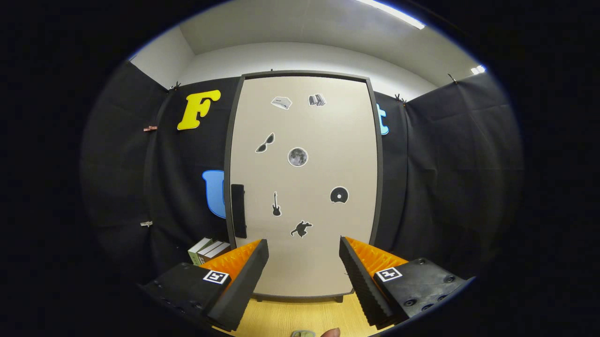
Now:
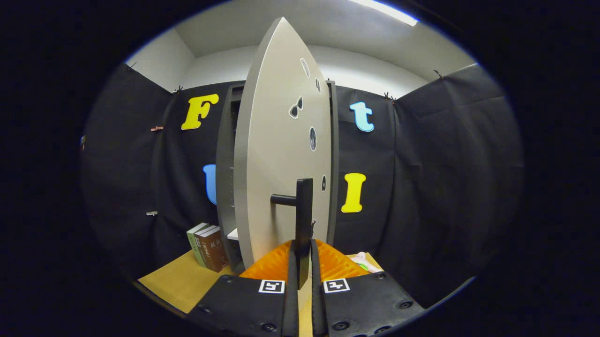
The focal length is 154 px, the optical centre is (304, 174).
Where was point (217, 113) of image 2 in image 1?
[220, 113]
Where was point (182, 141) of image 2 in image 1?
[178, 143]
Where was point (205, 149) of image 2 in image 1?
[204, 152]
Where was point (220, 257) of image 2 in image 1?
hidden
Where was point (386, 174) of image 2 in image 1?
[399, 178]
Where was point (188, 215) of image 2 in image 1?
[188, 227]
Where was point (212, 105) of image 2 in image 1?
[212, 102]
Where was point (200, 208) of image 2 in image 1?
[201, 220]
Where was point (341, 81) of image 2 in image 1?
hidden
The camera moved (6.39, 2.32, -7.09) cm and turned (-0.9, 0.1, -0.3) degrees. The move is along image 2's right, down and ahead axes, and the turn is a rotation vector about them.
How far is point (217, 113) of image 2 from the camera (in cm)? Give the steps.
Match in image 1: (220, 113)
Lens distortion: too large to triangulate
Depth ≈ 70.7 cm
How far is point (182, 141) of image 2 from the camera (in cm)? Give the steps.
Match in image 1: (178, 143)
Lens distortion: too large to triangulate
Depth ≈ 67.8 cm
